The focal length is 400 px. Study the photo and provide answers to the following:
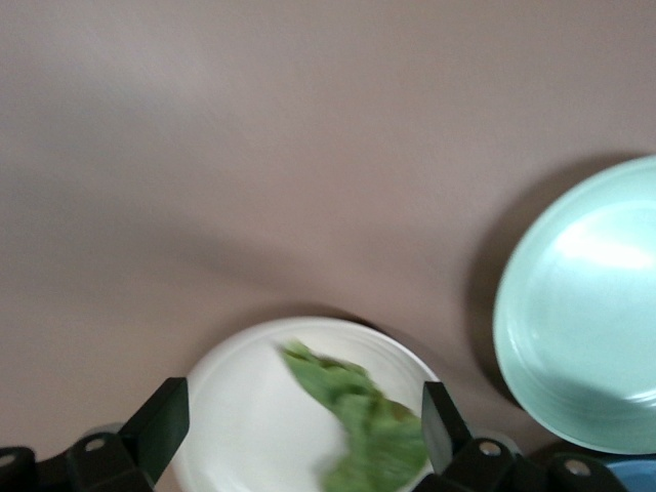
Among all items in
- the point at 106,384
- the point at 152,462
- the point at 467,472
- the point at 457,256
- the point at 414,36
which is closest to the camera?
the point at 467,472

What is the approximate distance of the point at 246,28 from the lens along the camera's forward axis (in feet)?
0.80

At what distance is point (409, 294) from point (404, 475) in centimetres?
13.2

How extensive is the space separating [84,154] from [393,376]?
25.7 cm

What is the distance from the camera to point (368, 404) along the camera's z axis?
27.3cm

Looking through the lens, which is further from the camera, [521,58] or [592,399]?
[592,399]

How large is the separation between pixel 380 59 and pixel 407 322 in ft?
0.57

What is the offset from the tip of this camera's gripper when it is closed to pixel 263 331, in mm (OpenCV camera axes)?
(-35, -8, 103)

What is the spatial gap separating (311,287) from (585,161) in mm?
197

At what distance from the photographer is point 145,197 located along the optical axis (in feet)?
0.88

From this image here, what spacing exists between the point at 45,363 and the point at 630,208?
0.42 m

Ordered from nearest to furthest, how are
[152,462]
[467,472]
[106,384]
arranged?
[467,472]
[152,462]
[106,384]

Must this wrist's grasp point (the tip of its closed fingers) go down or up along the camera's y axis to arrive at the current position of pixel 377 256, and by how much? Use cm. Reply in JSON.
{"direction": "up", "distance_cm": 5.8}

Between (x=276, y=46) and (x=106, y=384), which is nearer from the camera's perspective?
(x=276, y=46)

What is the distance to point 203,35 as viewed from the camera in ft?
0.81

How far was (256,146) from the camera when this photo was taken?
0.847ft

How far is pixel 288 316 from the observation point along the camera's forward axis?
28.0cm

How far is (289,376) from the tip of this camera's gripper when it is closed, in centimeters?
12.3

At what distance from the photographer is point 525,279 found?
0.25 metres

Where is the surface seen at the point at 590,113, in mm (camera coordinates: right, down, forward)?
(163, -86, 247)

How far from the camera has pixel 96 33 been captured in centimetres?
24.8

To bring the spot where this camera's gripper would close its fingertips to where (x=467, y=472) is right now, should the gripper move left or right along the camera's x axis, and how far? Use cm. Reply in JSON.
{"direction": "right", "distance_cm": 4.4}

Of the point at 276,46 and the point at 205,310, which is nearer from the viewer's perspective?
the point at 276,46

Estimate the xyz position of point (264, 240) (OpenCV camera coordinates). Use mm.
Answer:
(-45, -7, 270)

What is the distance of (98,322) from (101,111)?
0.15 meters

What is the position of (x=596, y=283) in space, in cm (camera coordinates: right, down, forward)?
(17.3, 2.2, 25.8)

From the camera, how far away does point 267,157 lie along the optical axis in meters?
0.26
